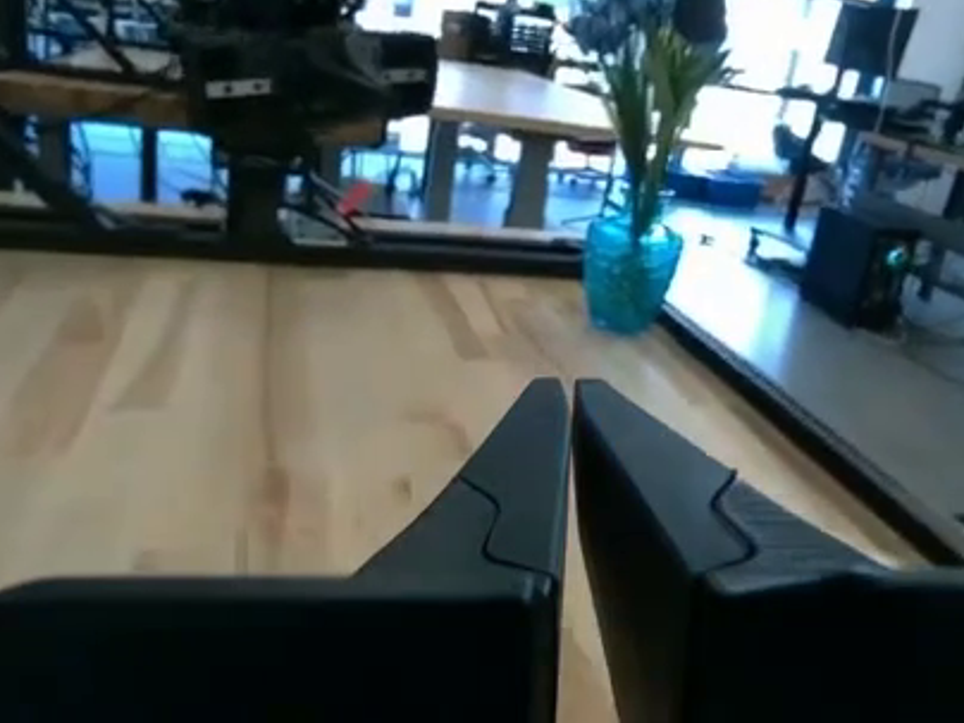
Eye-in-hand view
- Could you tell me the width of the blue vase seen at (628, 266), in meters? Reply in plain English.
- The blue vase seen at (628, 266) is roughly 0.074 m across.
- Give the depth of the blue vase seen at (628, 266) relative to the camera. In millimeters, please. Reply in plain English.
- The blue vase seen at (628, 266) lies at roughly 659 mm from the camera.
